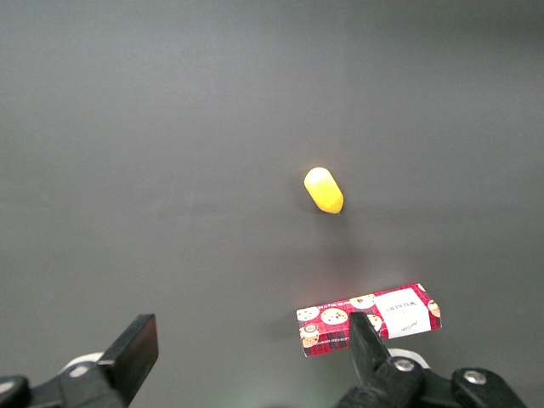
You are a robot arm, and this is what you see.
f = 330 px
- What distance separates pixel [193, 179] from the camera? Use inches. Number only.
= 22.7
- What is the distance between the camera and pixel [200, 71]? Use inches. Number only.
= 21.0
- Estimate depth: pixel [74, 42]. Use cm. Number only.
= 52.5
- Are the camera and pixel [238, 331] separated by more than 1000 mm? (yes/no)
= No.
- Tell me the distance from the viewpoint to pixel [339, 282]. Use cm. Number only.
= 61.5
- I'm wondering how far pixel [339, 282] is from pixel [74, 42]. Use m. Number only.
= 0.607
